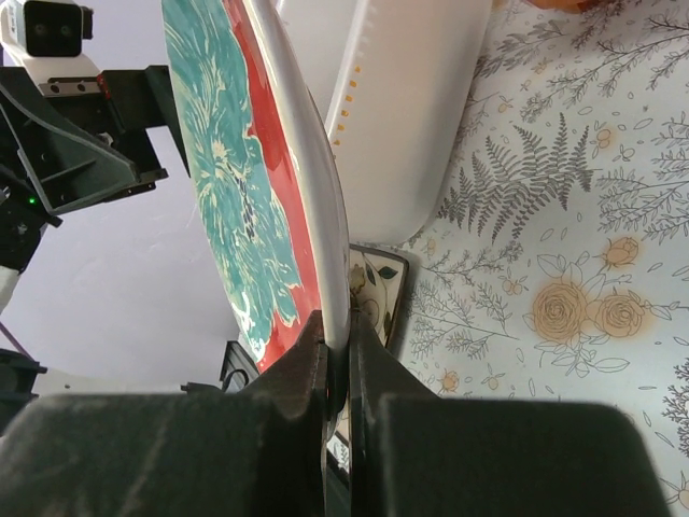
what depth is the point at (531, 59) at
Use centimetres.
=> 35.2 cm.
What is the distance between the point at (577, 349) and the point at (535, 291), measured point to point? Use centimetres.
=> 5.2 cm.
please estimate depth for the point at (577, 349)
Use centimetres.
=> 27.5 cm.
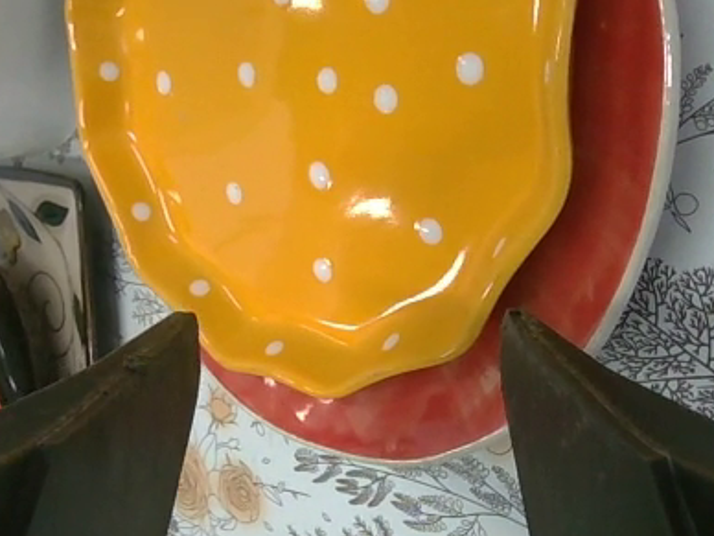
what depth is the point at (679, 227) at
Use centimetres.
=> 18.0 cm.
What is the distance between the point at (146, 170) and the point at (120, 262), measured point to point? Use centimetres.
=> 9.4 cm.
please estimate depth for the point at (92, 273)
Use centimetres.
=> 34.2 cm.
